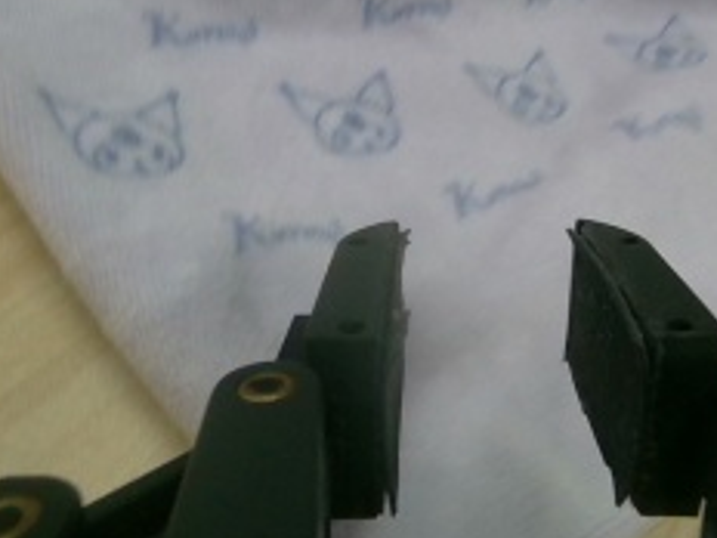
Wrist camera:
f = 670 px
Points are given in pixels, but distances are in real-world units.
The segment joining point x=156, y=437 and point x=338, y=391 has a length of six centimetres.
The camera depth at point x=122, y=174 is thirteen centimetres.
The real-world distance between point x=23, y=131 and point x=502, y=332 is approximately eleven centimetres.
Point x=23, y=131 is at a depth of thirteen centimetres.
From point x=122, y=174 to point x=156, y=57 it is four centimetres.
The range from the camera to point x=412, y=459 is thirteen centimetres.
